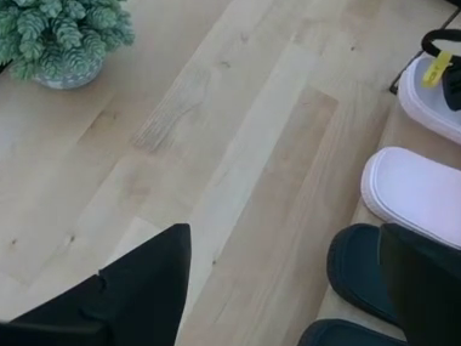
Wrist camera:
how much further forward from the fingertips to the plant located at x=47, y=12 Roughly 25.2 cm
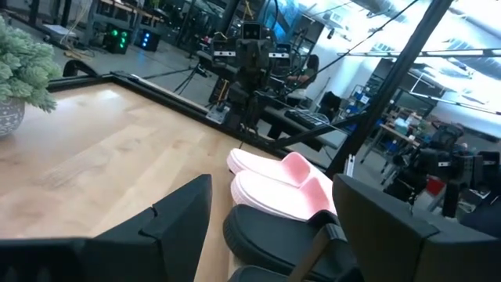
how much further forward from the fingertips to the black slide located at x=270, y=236 Roughly 13.3 cm
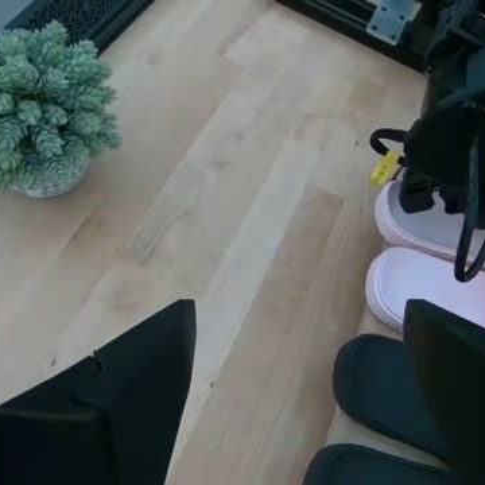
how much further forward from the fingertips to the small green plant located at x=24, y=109 Roughly 25.3 cm
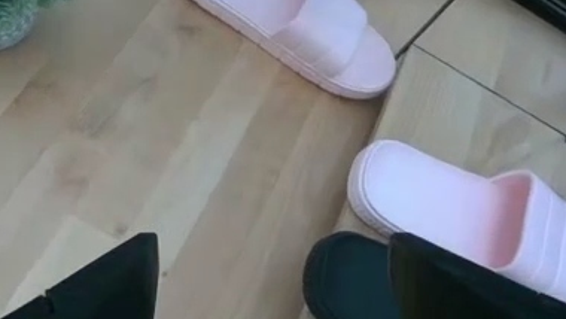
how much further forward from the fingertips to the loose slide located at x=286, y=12 Roughly 42.2 cm
